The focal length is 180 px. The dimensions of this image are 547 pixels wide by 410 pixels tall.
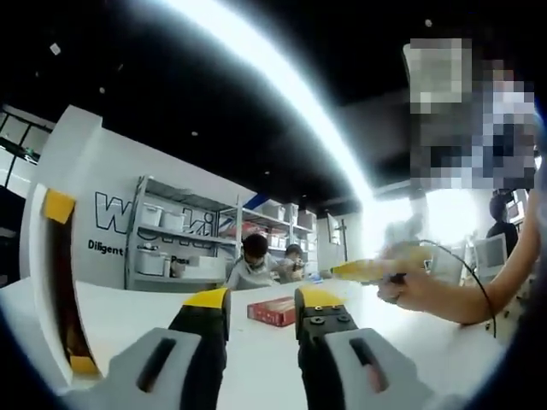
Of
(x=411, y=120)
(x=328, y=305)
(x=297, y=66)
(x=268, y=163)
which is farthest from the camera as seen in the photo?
(x=268, y=163)

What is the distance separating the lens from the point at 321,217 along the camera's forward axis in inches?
209.27

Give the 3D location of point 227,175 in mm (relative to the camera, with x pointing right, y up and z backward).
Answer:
(-832, 640, -3483)

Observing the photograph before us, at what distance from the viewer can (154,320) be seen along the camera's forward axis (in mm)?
367

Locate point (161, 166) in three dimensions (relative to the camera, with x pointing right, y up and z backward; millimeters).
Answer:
(-1735, 672, -2487)

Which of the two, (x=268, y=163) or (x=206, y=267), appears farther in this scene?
(x=268, y=163)

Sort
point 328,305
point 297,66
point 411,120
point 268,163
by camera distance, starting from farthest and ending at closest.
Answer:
point 268,163
point 411,120
point 297,66
point 328,305

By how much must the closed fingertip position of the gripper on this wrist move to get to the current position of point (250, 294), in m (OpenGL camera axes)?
(-0.117, -0.497, -0.926)

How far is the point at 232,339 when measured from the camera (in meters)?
0.348

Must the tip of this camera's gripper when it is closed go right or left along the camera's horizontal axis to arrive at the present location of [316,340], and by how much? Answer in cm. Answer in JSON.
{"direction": "right", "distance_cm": 2.1}

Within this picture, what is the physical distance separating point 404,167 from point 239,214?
12.013ft

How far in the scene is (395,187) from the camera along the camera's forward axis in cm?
378.4

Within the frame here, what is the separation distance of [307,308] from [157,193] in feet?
8.666

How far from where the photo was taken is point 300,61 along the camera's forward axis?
1.430m

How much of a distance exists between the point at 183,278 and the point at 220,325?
7.305 feet

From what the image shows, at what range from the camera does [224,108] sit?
2018mm

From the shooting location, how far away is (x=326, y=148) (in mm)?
2822

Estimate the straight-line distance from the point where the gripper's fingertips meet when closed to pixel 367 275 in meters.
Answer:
0.163

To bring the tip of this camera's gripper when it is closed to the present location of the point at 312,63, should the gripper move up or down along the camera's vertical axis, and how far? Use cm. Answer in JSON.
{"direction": "up", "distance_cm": 158.9}

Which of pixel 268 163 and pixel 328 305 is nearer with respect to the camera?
pixel 328 305

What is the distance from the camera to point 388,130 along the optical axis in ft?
7.377

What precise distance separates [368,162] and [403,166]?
38.13 inches

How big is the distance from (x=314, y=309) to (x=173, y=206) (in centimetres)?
288.0

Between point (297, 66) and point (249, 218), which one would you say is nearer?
point (297, 66)

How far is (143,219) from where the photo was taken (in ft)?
5.496

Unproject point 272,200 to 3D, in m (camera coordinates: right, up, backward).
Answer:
(0.060, 0.189, -4.533)

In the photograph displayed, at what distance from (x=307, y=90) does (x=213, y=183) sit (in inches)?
91.46
